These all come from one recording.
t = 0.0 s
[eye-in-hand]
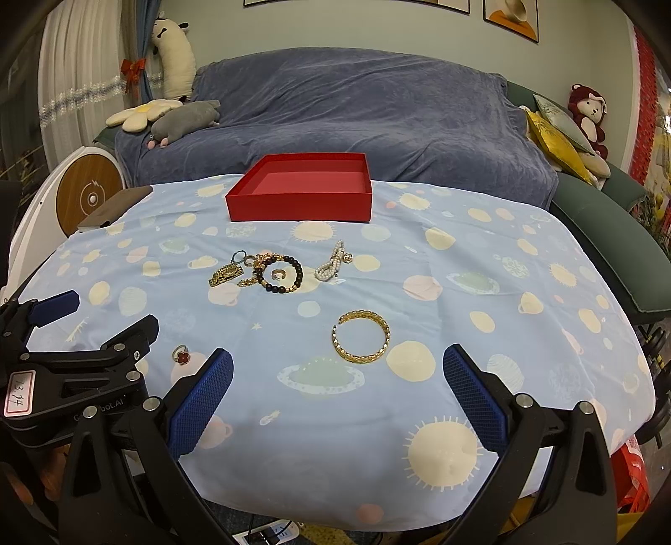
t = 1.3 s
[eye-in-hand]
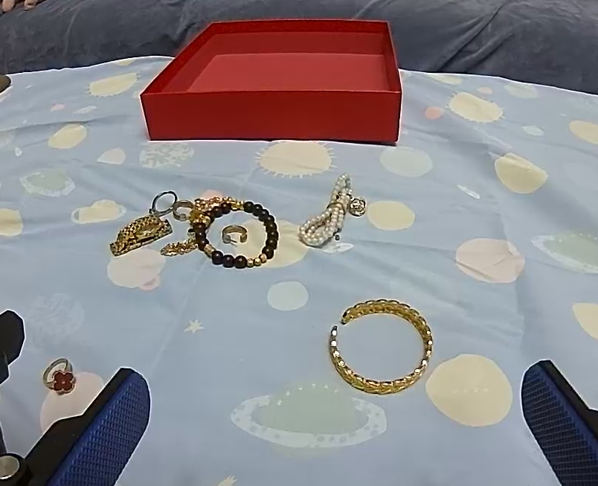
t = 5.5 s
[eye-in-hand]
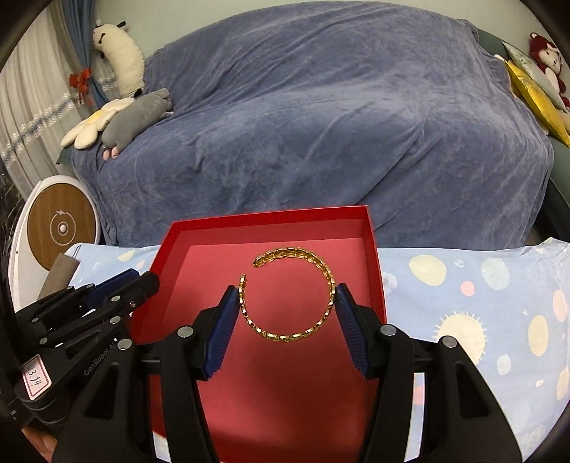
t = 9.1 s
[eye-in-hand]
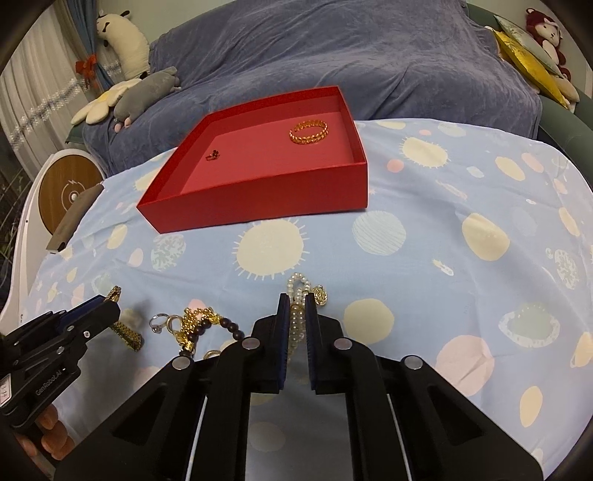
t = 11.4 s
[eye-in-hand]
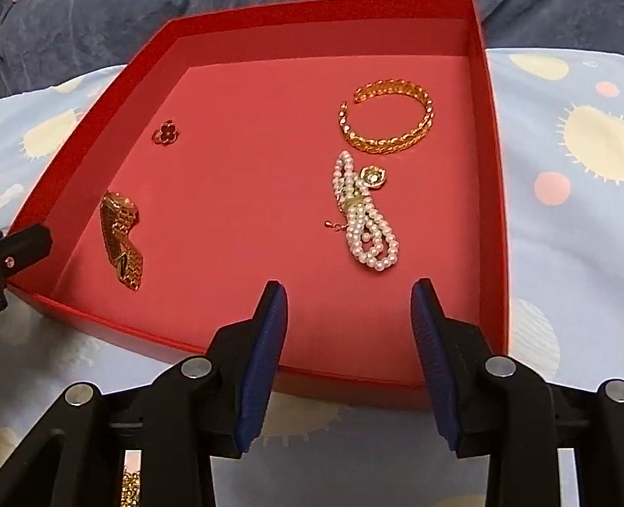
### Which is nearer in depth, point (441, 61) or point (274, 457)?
point (274, 457)

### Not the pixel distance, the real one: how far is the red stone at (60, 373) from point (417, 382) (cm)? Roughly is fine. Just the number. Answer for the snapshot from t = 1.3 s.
20

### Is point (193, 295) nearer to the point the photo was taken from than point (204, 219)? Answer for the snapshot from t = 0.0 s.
yes

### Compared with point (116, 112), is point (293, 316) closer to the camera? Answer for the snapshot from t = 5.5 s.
yes

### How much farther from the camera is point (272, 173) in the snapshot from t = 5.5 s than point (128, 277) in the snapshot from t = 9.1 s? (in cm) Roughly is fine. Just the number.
42

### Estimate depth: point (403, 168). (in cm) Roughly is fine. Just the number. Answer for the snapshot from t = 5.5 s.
54

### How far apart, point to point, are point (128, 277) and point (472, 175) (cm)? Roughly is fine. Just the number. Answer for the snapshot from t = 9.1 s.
42

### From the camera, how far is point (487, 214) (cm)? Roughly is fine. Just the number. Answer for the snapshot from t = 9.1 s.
17

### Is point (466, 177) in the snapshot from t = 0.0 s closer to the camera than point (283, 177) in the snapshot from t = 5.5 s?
no

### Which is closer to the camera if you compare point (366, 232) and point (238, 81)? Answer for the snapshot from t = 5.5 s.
point (366, 232)

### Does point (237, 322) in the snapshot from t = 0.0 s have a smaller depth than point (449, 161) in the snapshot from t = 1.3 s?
yes

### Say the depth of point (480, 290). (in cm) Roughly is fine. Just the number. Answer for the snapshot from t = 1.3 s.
27

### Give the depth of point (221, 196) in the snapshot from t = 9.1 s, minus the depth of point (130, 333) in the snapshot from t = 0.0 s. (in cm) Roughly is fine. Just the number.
9

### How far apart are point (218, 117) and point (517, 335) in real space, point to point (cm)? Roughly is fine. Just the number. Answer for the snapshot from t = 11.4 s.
23

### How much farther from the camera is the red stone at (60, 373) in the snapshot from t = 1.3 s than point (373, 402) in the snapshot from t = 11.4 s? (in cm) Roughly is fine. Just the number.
9

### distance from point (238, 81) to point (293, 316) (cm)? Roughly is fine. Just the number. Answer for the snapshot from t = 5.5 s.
100

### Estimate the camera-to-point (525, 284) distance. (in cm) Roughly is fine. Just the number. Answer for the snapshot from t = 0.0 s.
31

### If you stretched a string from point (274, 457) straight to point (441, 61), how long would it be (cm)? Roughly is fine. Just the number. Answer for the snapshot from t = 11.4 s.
26

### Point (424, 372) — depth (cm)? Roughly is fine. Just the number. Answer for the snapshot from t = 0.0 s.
22

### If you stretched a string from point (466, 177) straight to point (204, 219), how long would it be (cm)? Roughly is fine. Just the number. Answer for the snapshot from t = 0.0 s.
94

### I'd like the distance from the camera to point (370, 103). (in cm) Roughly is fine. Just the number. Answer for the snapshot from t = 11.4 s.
24

